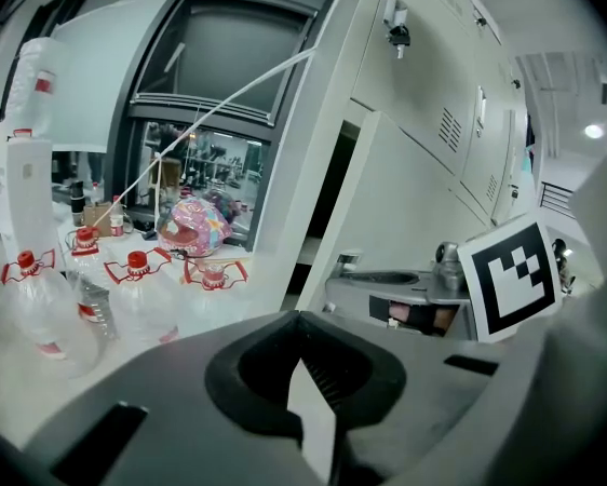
camera-to-door located at (388, 204) distance:
17.5 cm
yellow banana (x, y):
Not in the image
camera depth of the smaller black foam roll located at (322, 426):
No smaller black foam roll in this image
